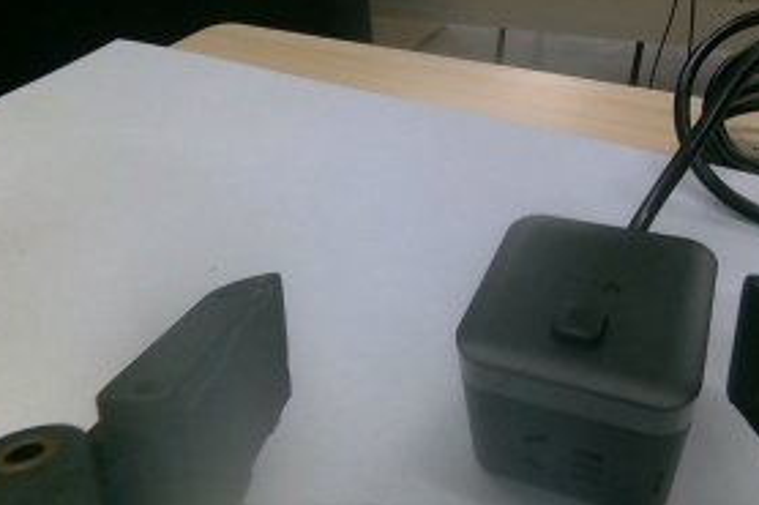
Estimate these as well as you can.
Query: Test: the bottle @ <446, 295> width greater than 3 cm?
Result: I can't answer that: there isn't a bottle in the photo.
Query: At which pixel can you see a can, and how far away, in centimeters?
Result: I can't find the can in this picture.
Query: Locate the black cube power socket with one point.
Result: <588, 358>
